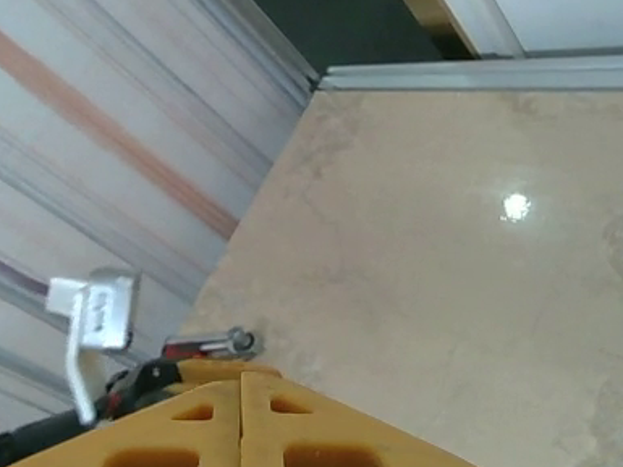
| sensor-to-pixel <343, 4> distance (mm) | 2453 |
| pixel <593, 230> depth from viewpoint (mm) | 572 |
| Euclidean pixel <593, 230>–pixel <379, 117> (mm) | 315 |
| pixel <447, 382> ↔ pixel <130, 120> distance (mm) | 491 |
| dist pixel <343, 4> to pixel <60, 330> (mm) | 2008 |
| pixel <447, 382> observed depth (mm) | 579 |
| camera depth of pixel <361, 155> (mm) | 789 |
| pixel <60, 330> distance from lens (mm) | 780 |
